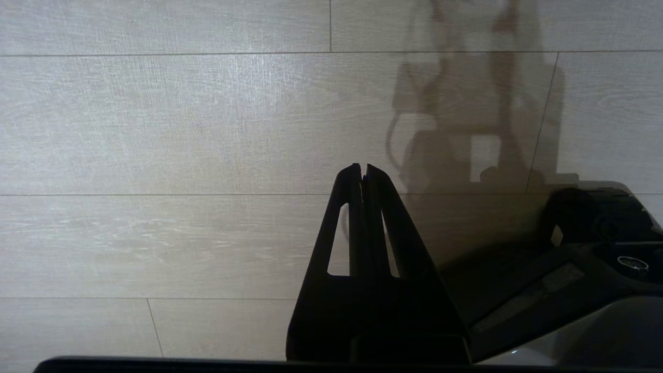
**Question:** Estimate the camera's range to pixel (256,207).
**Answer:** Approximately 50.9cm.

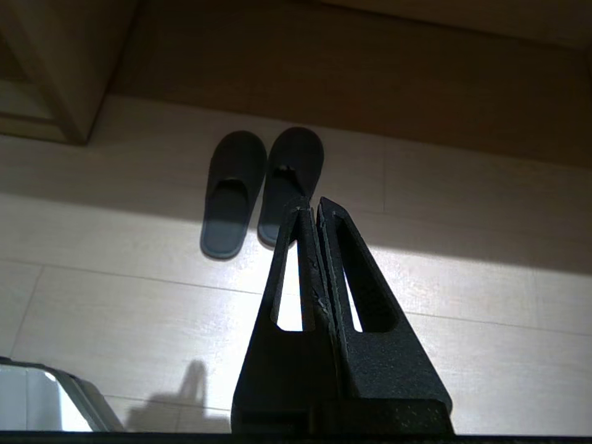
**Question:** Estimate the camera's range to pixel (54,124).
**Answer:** Approximately 72.5cm.

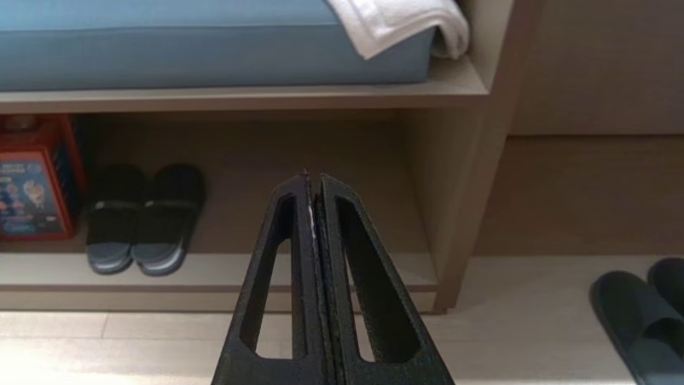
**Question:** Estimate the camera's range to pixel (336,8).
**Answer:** Approximately 67.3cm.

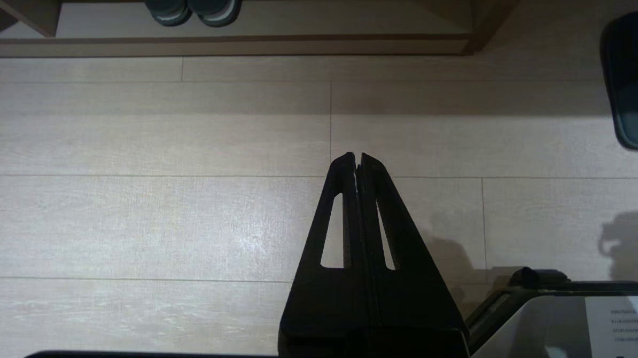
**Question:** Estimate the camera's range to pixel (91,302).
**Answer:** Approximately 65.1cm.

